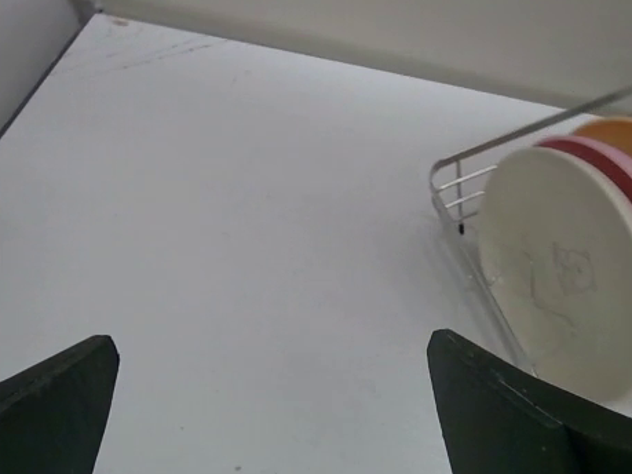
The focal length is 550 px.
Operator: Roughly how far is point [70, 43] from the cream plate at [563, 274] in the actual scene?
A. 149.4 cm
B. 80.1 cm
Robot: B. 80.1 cm
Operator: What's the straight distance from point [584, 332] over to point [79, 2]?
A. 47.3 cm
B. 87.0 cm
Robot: B. 87.0 cm
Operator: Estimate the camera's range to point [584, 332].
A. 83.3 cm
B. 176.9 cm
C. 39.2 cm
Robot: C. 39.2 cm
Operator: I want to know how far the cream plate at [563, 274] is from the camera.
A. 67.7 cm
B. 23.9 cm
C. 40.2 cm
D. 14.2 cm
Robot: C. 40.2 cm
